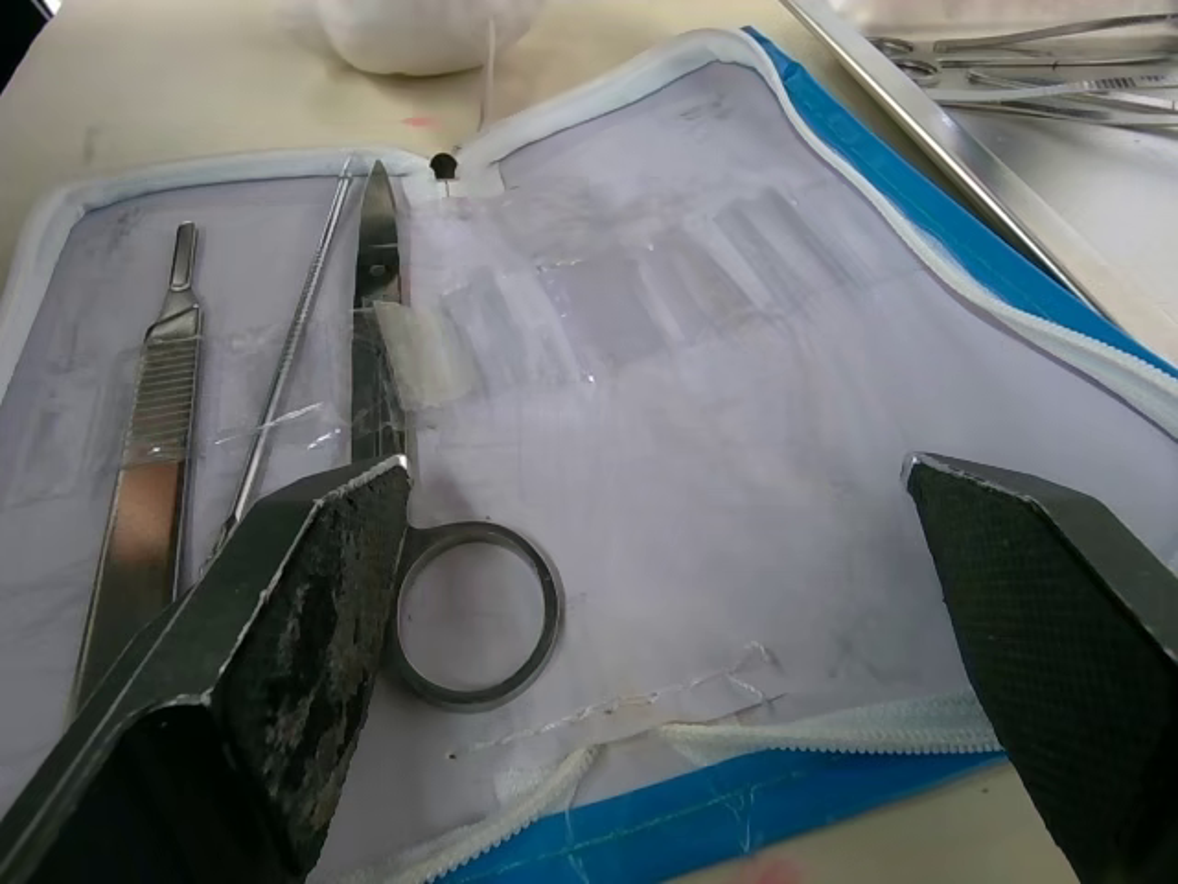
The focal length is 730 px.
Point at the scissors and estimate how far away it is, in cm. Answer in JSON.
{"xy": [381, 424], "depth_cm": 11.3}
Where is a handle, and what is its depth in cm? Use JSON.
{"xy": [427, 544], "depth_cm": 10.2}
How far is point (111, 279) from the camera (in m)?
0.14
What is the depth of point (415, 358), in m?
0.12
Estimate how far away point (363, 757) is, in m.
0.09
